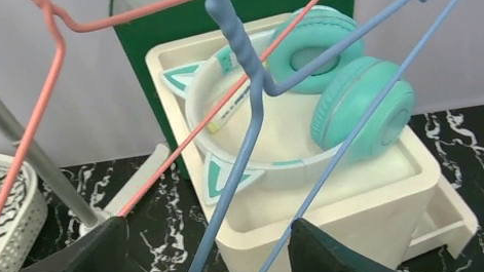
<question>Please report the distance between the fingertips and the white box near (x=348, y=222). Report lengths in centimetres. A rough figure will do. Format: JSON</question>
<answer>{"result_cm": 20}</answer>
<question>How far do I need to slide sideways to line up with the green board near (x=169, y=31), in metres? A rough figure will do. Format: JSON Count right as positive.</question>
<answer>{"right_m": -0.04}</answer>
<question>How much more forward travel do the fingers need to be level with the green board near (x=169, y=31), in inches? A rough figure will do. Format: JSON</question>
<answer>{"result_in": 13}</answer>
